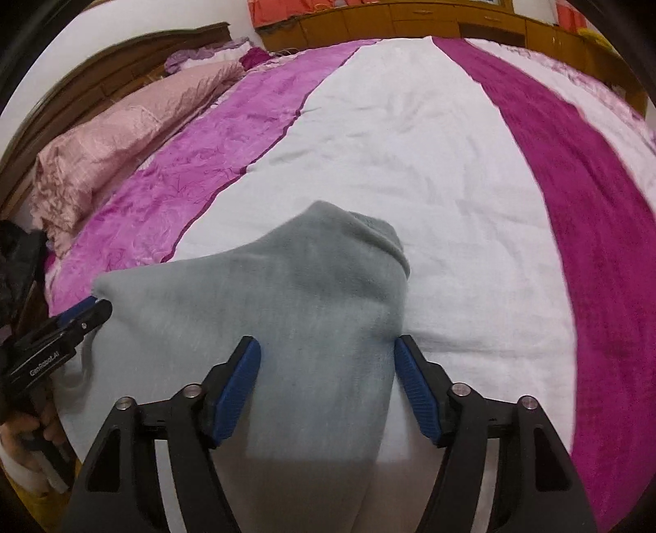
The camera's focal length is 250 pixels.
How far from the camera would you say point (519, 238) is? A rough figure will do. ~0.12 m
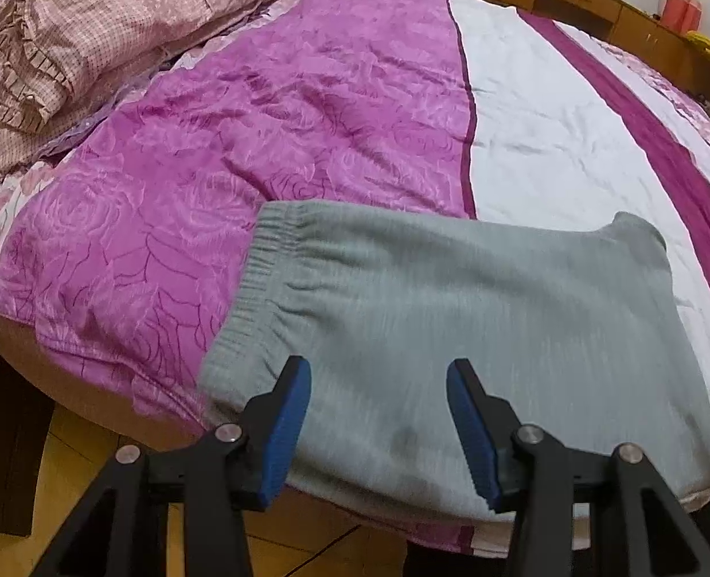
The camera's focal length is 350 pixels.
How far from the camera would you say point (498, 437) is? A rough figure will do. ~0.07 m
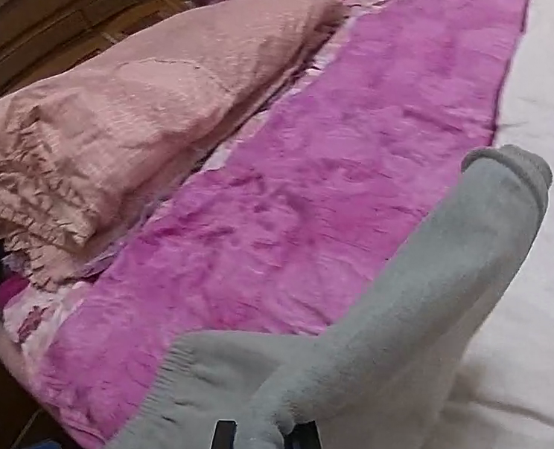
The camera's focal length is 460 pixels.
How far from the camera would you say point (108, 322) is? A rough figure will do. ~0.44 m
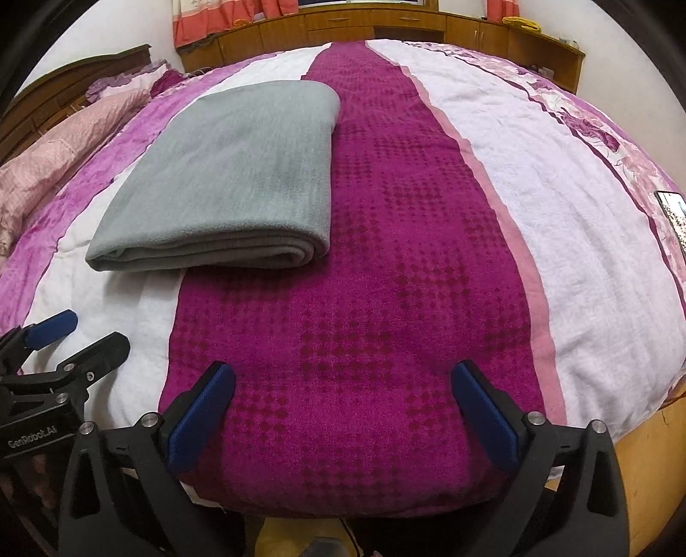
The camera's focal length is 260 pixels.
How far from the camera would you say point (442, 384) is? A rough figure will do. ~0.09 m
